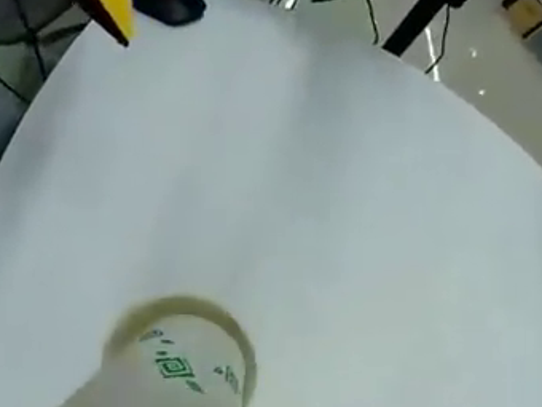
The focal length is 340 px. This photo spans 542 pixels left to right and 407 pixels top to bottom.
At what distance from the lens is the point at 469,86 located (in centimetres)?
183.3

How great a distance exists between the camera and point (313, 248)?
28.8 cm

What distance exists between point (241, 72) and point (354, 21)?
1645 millimetres

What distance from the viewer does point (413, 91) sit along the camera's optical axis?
419 mm

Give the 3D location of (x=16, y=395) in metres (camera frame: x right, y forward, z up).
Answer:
(-0.201, 0.174, -0.140)

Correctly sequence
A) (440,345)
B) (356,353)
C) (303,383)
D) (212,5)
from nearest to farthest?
(303,383), (356,353), (440,345), (212,5)

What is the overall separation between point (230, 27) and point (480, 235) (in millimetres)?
391

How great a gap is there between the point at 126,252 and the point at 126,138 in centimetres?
10.7

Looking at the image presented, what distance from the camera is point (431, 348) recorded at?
0.29 m

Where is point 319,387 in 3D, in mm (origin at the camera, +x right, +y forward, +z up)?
(44, 246, -149)

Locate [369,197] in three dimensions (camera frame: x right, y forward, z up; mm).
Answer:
(97, 326, 9)

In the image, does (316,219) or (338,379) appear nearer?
(338,379)

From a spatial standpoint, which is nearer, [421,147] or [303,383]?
[303,383]

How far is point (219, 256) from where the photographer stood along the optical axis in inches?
10.32

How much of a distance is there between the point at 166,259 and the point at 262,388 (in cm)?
12.8

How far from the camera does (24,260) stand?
216 mm

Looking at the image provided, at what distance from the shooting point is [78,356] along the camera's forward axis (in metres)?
0.20

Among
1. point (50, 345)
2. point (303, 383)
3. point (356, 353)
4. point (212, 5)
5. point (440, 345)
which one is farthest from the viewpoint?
point (212, 5)

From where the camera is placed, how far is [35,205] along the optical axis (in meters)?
0.23

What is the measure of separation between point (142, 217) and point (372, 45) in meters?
0.39

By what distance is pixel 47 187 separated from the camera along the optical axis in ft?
0.80

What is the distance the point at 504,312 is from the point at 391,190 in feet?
0.74

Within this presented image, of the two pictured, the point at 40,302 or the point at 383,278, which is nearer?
the point at 40,302
